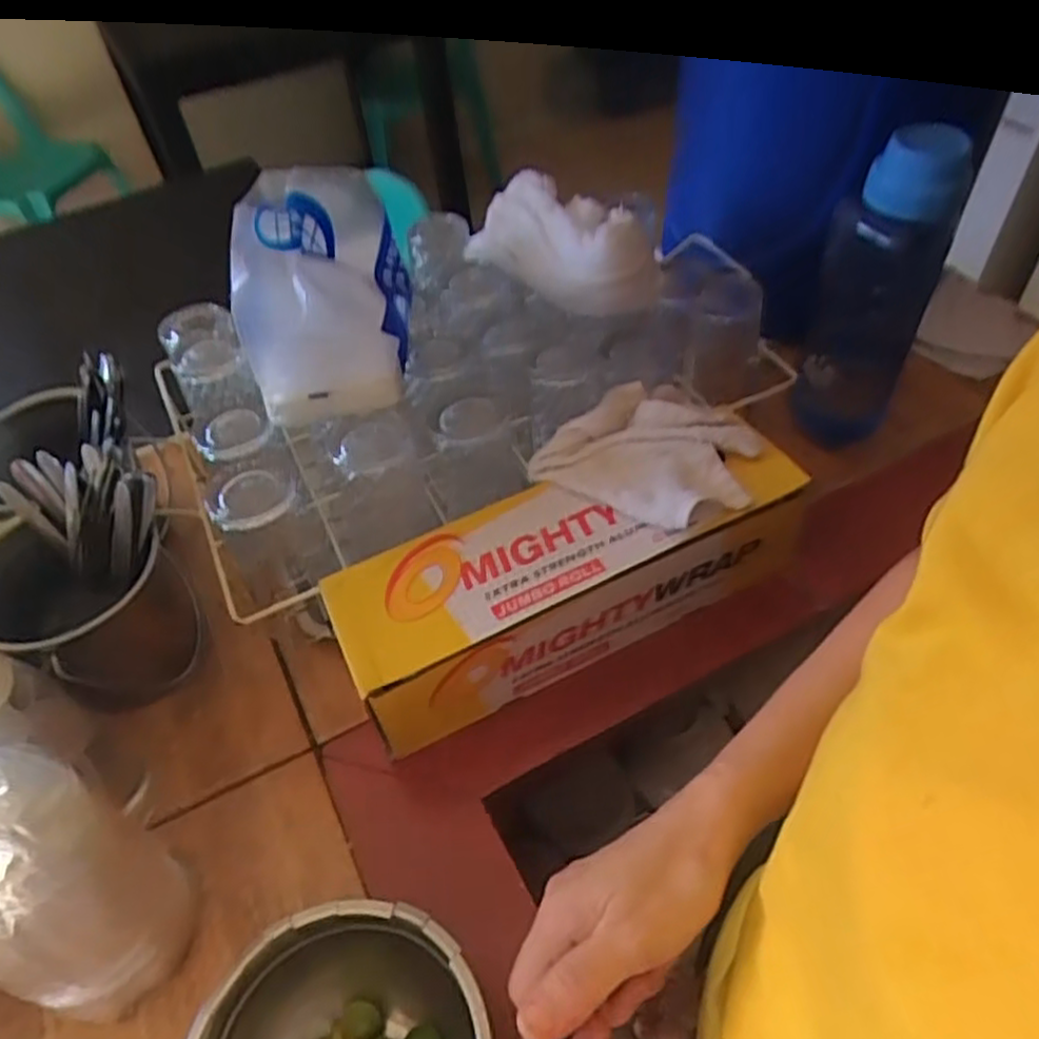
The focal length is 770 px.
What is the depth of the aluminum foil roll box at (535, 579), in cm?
60.9
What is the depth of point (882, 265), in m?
0.615
